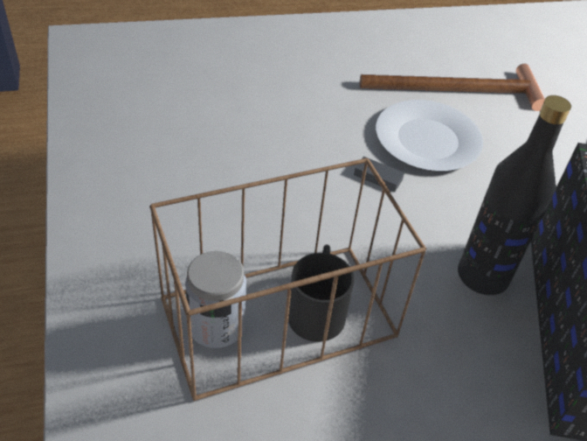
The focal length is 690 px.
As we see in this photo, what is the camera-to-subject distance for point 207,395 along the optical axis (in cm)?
80.3

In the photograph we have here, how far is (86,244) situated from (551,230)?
24.88 inches

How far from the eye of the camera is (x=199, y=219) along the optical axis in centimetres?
81.1

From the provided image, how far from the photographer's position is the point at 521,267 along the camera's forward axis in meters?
0.974

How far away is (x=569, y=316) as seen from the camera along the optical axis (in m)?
0.797

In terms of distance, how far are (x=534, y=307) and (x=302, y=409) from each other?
356mm

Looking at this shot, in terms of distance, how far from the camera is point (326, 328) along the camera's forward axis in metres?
0.796

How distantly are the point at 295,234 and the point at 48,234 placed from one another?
33.9cm

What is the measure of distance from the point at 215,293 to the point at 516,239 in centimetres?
37.9

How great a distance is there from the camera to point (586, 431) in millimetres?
781

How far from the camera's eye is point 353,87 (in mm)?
1237

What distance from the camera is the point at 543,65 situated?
1331mm

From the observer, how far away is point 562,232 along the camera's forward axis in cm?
87.1

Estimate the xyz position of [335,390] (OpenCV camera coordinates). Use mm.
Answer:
(51, 204, 823)

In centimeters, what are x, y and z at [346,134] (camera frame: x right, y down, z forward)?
(8.8, -14.4, 114.6)

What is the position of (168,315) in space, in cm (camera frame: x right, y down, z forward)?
(-15.7, 11.9, 87.3)
